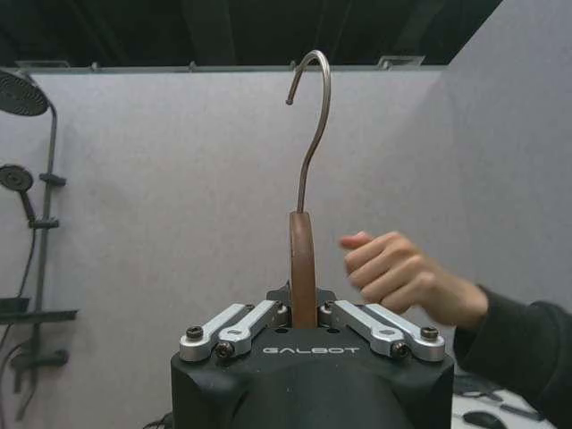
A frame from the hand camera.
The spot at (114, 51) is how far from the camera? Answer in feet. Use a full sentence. Seen from the camera, the spot at (114, 51) lies at a depth of 12.3 ft.
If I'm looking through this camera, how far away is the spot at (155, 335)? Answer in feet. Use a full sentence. From where the picture was taken, the spot at (155, 335) is about 4.5 ft away.
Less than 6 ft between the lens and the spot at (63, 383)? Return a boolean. true
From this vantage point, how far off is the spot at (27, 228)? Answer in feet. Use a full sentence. Measured from the camera, the spot at (27, 228) is 4.7 ft away.
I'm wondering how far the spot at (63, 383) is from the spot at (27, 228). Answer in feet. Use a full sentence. The estimated distance from the spot at (63, 383) to the spot at (27, 228) is 2.1 ft.
